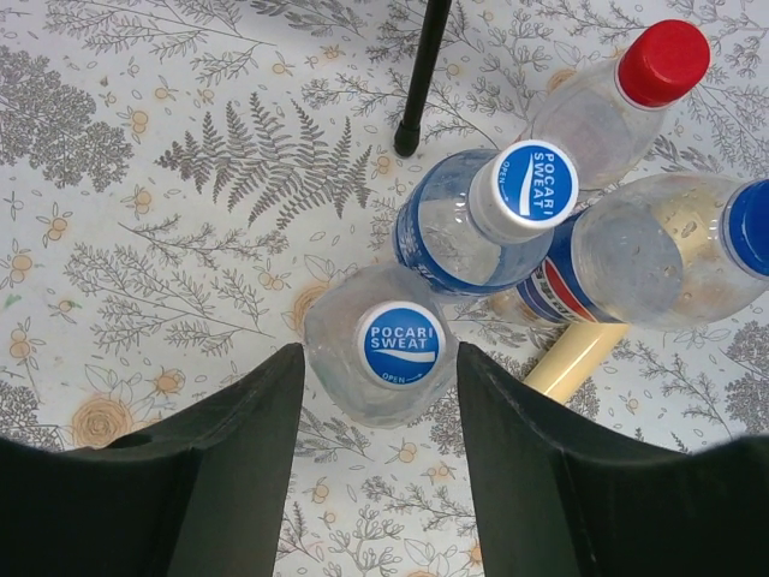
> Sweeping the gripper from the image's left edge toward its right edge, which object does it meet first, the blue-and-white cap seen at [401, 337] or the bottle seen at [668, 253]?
The blue-and-white cap
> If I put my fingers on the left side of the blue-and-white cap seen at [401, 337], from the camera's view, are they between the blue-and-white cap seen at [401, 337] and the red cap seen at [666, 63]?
No
